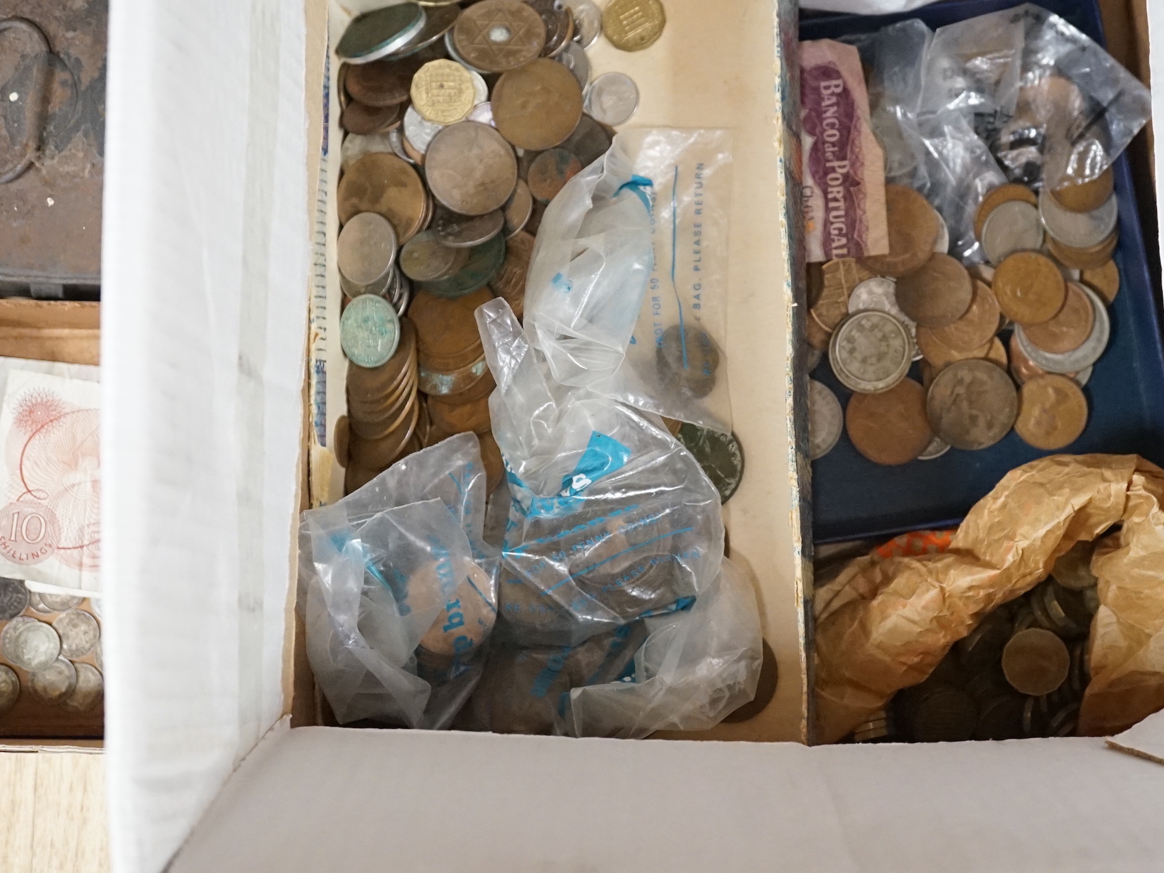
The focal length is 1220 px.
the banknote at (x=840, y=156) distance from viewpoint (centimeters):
43.9
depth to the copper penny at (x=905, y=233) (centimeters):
44.4
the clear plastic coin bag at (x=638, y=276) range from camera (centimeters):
39.5
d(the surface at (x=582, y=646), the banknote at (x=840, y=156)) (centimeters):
19.5
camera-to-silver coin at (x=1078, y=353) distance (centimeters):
44.0
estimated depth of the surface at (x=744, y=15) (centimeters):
42.1
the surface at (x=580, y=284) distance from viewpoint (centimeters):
39.0
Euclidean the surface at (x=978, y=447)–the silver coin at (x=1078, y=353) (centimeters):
5.0
